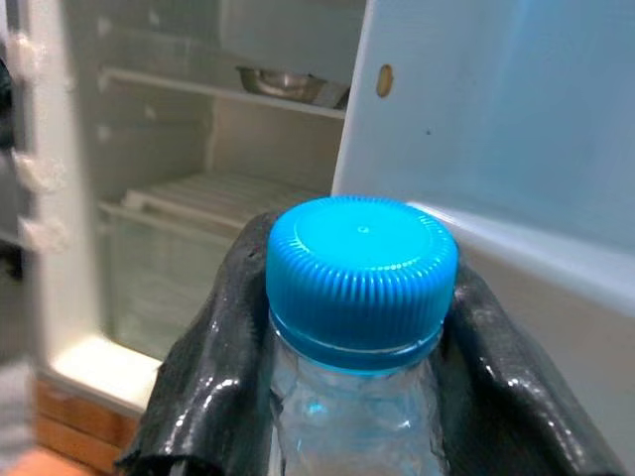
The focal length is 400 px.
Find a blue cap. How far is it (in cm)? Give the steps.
Location: (362, 268)
Edge pixels: (266, 273), (451, 294)
Size in the image = √((451 - 266)² + (294 - 273)²) = 186 px
Physical size ≈ 3.0 cm
Depth = focal length × physical size / size in the image = 400 × 3.0 / 186 = 6.5 cm
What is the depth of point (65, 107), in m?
0.457
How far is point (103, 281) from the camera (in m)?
0.571
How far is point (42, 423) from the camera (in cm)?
60.9
